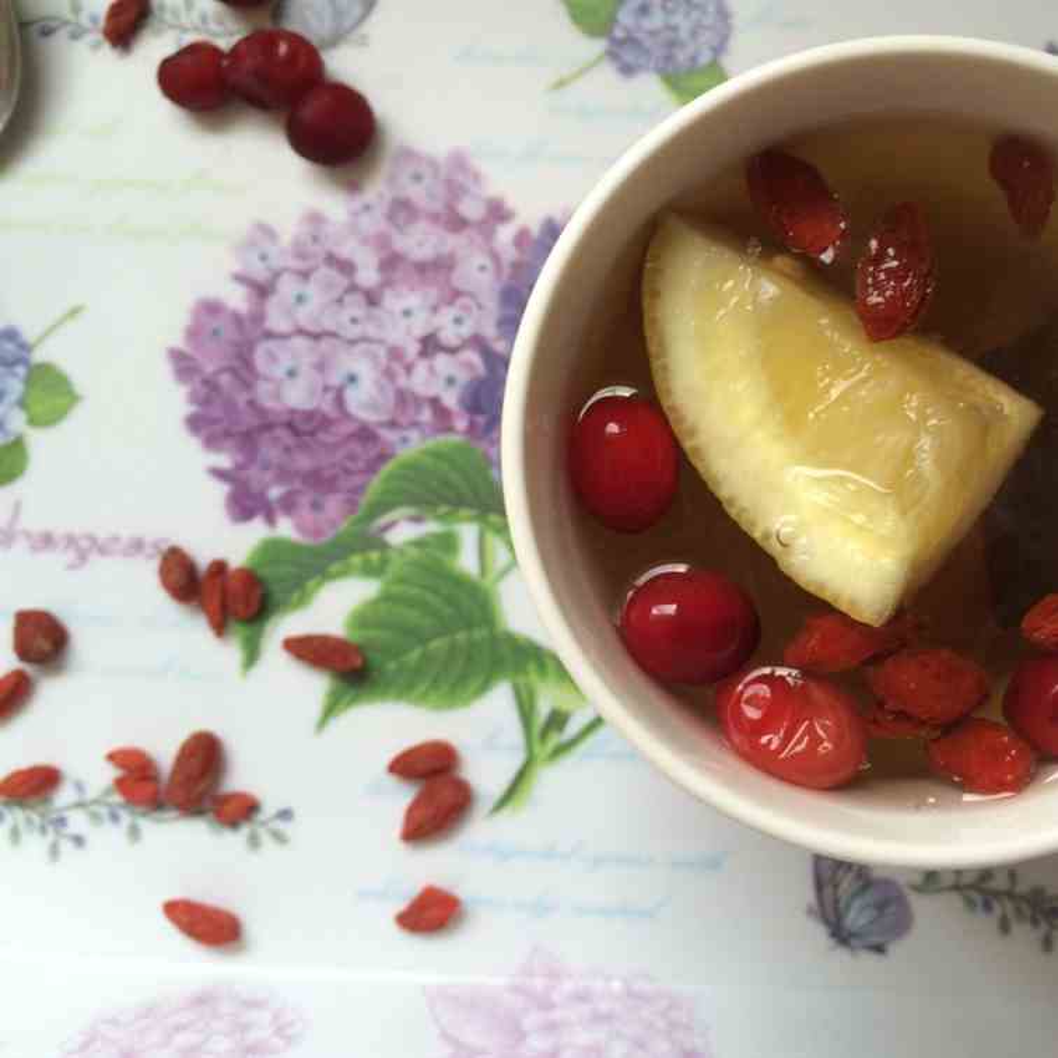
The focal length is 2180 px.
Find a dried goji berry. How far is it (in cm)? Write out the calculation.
Pixel: (896, 273)
Edge pixels: (882, 340), (910, 202)
Apparent span = √((910 − 882)² + (340 − 202)²) = 141 px
Actual span ≈ 1.5 cm
Distance = focal length × actual span / apparent span = 2180 × 1.5 / 141 = 23.2 cm
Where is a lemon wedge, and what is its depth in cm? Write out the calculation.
Pixel: (822, 421)
Edge pixels: (645, 265), (956, 542)
Apparent span = √((956 − 645)² + (542 − 265)²) = 416 px
Actual span ≈ 4.4 cm
Distance = focal length × actual span / apparent span = 2180 × 4.4 / 416 = 23.1 cm
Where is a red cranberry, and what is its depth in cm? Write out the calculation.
Pixel: (792, 727)
Edge pixels: (717, 689), (862, 760)
Apparent span = √((862 − 717)² + (760 − 689)²) = 161 px
Actual span ≈ 1.8 cm
Distance = focal length × actual span / apparent span = 2180 × 1.8 / 161 = 24.4 cm
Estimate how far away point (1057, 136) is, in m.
0.223
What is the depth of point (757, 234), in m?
0.237
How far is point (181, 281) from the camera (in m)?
0.269
